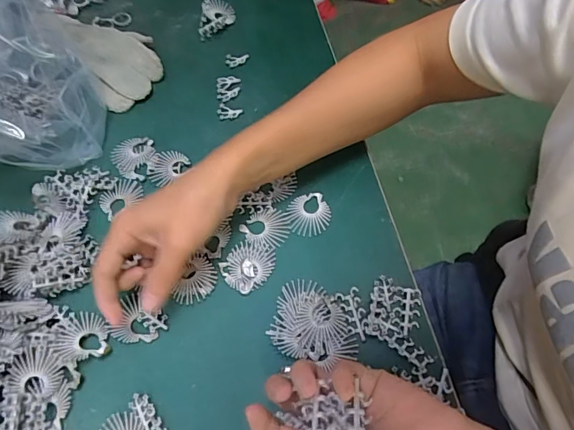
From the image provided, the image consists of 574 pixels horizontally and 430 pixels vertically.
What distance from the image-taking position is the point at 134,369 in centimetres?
33.7

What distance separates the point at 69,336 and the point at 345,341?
0.218m

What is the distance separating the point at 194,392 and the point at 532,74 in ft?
1.101

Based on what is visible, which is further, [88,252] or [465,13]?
[88,252]

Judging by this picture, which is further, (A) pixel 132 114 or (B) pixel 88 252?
(A) pixel 132 114

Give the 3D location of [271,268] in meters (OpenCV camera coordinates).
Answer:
(-0.013, 0.046, 0.364)

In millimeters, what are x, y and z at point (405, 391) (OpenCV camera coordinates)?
(71, 104, 247)

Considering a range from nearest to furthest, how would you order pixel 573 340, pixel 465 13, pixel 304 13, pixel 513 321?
1. pixel 573 340
2. pixel 465 13
3. pixel 513 321
4. pixel 304 13

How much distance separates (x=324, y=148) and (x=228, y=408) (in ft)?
0.719

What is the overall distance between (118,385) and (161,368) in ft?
0.112

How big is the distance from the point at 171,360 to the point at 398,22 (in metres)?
1.807

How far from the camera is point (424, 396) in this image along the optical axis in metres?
0.241

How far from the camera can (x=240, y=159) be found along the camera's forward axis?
0.310 metres

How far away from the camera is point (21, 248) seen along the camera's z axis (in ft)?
1.252

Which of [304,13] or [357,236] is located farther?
[304,13]

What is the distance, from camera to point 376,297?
13.16 inches

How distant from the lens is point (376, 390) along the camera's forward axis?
0.255 m

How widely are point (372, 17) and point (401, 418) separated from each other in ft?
5.971

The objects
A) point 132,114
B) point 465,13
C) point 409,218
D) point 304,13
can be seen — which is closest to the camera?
point 465,13

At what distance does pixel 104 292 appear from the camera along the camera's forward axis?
11.99 inches

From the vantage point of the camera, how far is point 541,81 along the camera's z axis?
28.0 cm

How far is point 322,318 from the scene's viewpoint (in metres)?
0.328

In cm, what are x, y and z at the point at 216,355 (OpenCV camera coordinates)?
(-5.5, 11.2, 33.9)
